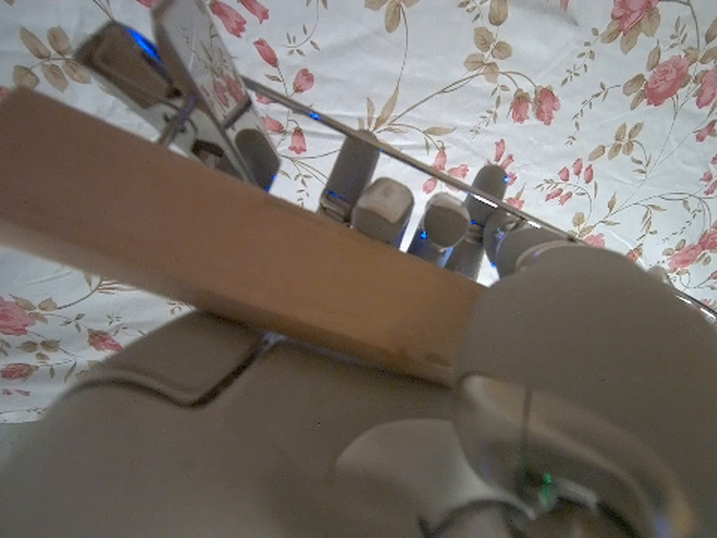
The surface at [381, 63] lies at a distance from the surface at [635, 103] of about 303 mm.
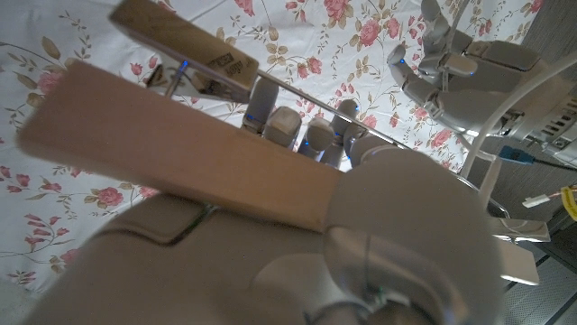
The surface at [253, 31] lies at a distance from the surface at [136, 73] of about 218 mm.
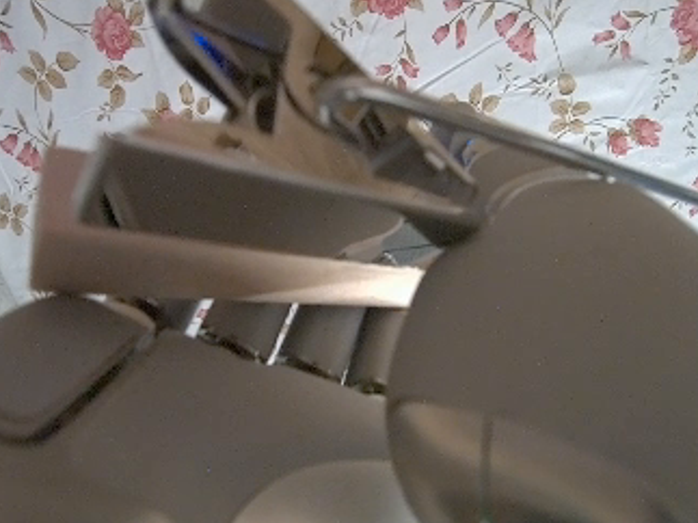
The surface at [660, 145] lies at a distance from the surface at [655, 163] of about 19 mm.
